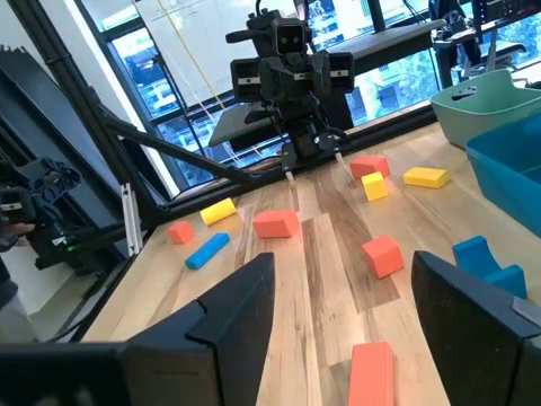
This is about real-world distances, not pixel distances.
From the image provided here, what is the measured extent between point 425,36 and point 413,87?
2.22m

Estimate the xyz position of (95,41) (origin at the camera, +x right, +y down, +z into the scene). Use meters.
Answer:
(-1.432, -1.334, 3.184)

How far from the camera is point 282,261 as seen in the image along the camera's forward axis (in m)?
0.48

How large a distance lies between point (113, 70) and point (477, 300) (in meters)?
3.65

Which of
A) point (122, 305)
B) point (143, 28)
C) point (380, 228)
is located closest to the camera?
point (380, 228)

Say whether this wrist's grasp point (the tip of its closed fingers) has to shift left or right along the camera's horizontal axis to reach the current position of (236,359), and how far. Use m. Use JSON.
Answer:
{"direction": "left", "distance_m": 0.030}

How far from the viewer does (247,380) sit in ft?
0.26

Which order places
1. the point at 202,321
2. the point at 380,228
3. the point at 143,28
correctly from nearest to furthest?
the point at 202,321, the point at 380,228, the point at 143,28

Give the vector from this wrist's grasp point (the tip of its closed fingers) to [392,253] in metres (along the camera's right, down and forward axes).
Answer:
(0.102, 0.032, 0.254)

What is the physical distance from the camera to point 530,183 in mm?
292

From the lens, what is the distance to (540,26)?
10.353 ft

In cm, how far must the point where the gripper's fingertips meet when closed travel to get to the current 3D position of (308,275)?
33.0

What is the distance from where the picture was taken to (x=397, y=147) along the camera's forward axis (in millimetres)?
685

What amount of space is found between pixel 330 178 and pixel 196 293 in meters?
0.32

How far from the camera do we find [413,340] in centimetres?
28.8

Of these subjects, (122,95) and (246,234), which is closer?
(246,234)

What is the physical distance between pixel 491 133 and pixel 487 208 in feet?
0.30

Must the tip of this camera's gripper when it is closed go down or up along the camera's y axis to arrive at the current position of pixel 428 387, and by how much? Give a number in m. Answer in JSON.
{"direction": "down", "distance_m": 0.112}

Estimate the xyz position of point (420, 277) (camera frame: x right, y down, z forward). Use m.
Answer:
(0.040, 0.020, 0.093)

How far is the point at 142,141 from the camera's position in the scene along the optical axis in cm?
73.8

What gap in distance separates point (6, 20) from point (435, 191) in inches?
126.34

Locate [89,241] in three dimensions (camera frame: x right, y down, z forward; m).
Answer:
(-0.391, 0.085, 0.844)

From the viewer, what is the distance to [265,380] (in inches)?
12.50

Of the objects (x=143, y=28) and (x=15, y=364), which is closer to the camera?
(x=15, y=364)

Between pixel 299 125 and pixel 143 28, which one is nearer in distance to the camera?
pixel 299 125

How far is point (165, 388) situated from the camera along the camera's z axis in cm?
4.6

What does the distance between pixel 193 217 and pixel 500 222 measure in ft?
1.89
